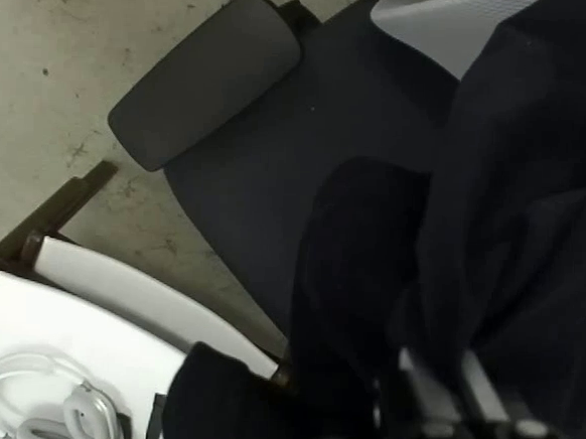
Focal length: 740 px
1. The length of the black armrest is what? Answer in a sentence.
The estimate for the length of the black armrest is 8.9 inches.
2. narrower than 8 inches, the black armrest?
yep
3. Tell me the distance from the viewpoint to the black armrest. Answer in a sentence.
From the viewpoint of this photo, the black armrest is 31.2 inches away.
